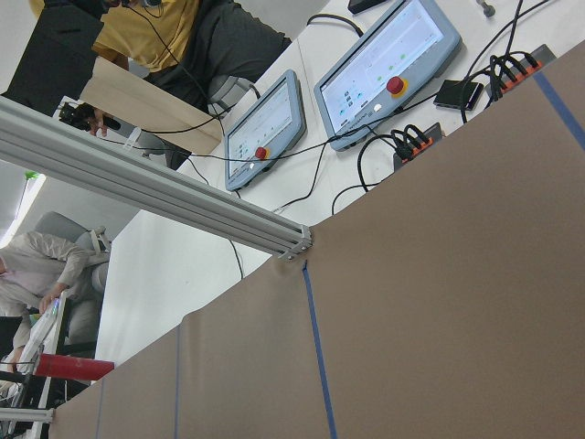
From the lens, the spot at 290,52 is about 115.9 cm away.
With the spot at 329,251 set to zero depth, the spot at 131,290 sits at 83.2 cm.
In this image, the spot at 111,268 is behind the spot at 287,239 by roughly 105.6 cm.
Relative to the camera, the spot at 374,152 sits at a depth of 78.6 cm.
